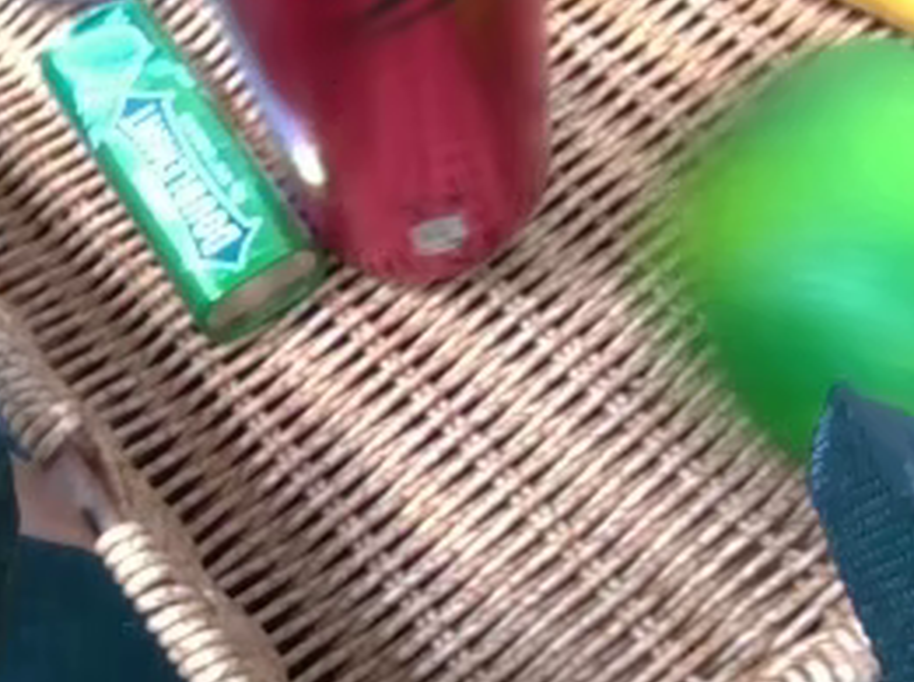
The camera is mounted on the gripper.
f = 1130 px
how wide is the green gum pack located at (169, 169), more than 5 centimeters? No.
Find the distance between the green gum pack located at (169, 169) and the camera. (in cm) 22.9 centimeters.
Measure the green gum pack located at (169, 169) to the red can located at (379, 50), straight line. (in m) 0.074 meters.
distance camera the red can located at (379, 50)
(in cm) 16.6 centimeters.
